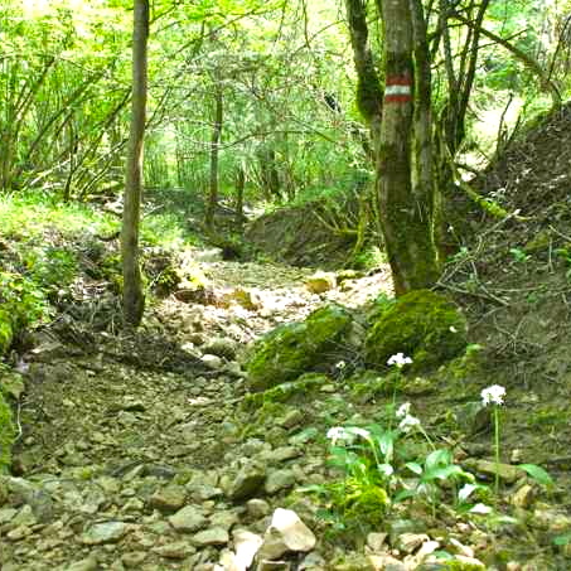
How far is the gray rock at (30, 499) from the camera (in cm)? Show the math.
Edges: (9, 476), (50, 518)
True size ≈ 26.9 cm
Apparent size = √((50 − 9)² + (518 − 476)²) = 59 px
Focal length ≈ 630 px
Depth = focal length × true size ÷ apparent size = 630 × 26.9 ÷ 59 = 287.2 cm
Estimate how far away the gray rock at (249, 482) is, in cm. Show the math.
Edges: (256, 464), (238, 502)
True size ≈ 18.7 cm
Apparent size = √((256 − 238)² + (502 − 464)²) = 42 px
Depth = focal length × true size ÷ apparent size = 630 × 18.7 ÷ 42 = 280.5 cm
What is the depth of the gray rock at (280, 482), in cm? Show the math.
Edges: (264, 488), (295, 476)
True size ≈ 15.1 cm
Apparent size = √((295 − 264)² + (488 − 476)²) = 33 px
Depth = focal length × true size ÷ apparent size = 630 × 15.1 ÷ 33 = 288.3 cm
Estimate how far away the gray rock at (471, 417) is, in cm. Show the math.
Edges: (452, 416), (490, 416)
True size ≈ 18.2 cm
Apparent size = 490 − 452 = 38 px
Depth = focal length × true size ÷ apparent size = 630 × 18.2 ÷ 38 = 301.7 cm
